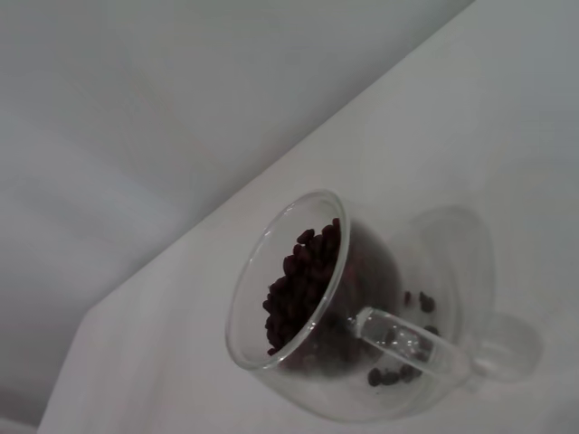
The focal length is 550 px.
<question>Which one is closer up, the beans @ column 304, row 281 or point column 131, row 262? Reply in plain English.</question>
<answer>the beans @ column 304, row 281</answer>
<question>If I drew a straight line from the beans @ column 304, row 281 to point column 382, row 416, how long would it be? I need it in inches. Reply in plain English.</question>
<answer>Somewhere around 2.8 inches.</answer>
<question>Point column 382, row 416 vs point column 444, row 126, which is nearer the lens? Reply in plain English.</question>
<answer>Point column 382, row 416.</answer>
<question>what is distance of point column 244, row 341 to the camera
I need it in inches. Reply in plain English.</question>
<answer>Depth: 9.8 inches.</answer>
